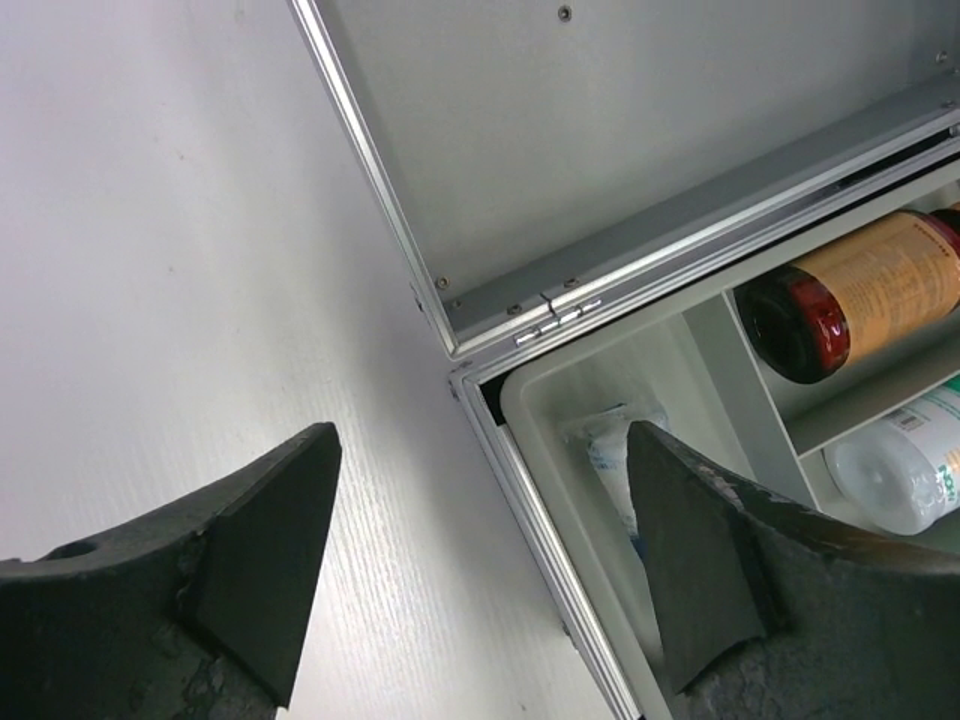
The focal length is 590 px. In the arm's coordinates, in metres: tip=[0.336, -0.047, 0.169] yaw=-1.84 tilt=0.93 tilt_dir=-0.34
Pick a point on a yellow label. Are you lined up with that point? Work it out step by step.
Yellow label: pixel (891, 273)
Where the gripper would land if lowered straight down: (468, 424)
Error right in the image ≈ 0.147 m
Error up in the image ≈ 0.051 m
Image right, in the arm's axes = (cos(yaw), sin(yaw)) = (cos(-1.84), sin(-1.84)) = (-0.266, -0.964)
Image up, in the arm's axes = (-sin(yaw), cos(yaw)) = (0.964, -0.266)
Move = error right × image right + error up × image up = 0.147 × (-0.266, -0.964) + 0.051 × (0.964, -0.266) = (0.010, -0.155) m
Target = tip + move = (0.336, -0.047) + (0.010, -0.155) = (0.346, -0.202) m
Distance to move = √(0.010² + (-0.155)²) = 0.155 m
Lined up (within 0.02 m)? 0.155 ≥ 0.02, so no
